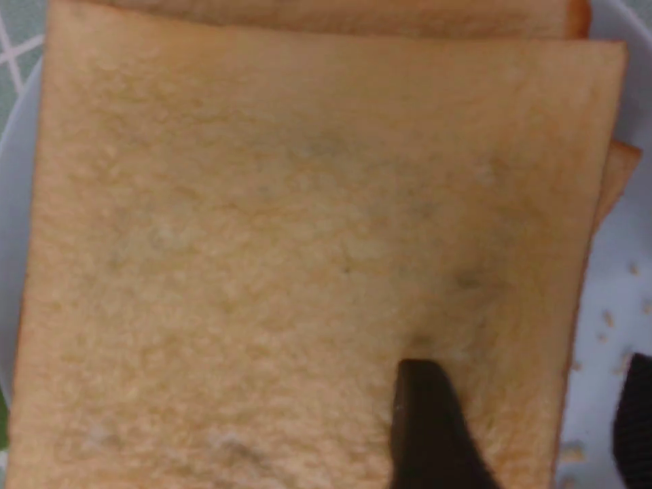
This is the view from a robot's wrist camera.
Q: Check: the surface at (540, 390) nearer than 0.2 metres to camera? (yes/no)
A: Yes.
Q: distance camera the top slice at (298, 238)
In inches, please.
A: 4.4 inches.
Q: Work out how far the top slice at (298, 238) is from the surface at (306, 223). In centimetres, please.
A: 0.3 centimetres.
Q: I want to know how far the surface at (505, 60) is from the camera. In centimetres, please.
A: 10.7 centimetres.
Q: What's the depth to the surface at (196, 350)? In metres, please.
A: 0.114 metres.
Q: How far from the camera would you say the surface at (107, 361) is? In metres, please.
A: 0.115 metres.
